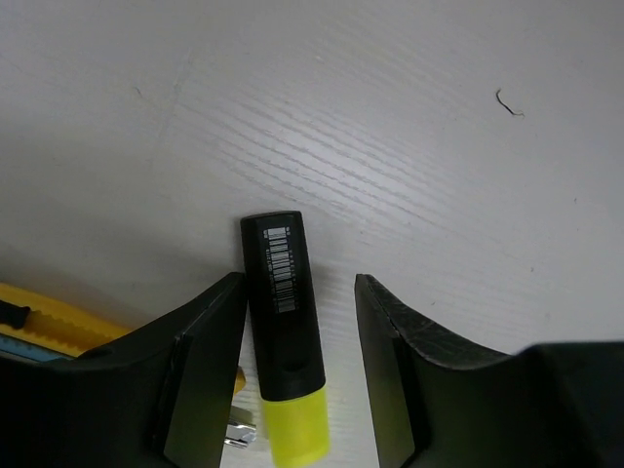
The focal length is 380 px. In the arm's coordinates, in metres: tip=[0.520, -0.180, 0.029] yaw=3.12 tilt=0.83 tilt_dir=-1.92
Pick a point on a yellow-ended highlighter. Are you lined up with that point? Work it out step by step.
Yellow-ended highlighter: pixel (287, 340)
Going straight down, the gripper lands at: (299, 281)
Gap right in the image ≈ -0.007 m
Gap up in the image ≈ -0.022 m
Image right, in the arm's axes = (cos(yaw), sin(yaw)) = (cos(3.12), sin(3.12)) = (-1.000, 0.022)
Image up, in the arm's axes = (-sin(yaw), cos(yaw)) = (-0.022, -1.000)
Move = gap right × image right + gap up × image up = -0.007 × (-1.000, 0.022) + (-0.022) × (-0.022, -1.000) = (0.007, 0.022) m
Goal = tip + move = (0.520, -0.180) + (0.007, 0.022) = (0.527, -0.158) m
Distance to move = √(0.007² + 0.022²) = 0.023 m
Lined up (within 0.02 m)? 0.023 ≥ 0.02, so no
